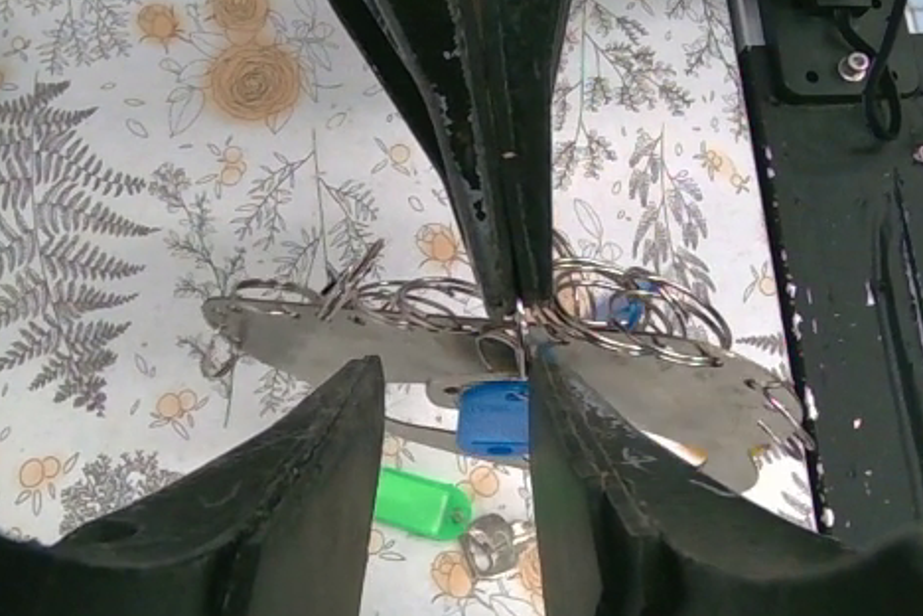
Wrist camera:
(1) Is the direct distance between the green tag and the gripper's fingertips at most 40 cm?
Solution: Yes
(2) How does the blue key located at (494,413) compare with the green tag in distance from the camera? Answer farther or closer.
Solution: Closer
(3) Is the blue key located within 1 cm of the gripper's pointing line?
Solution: No
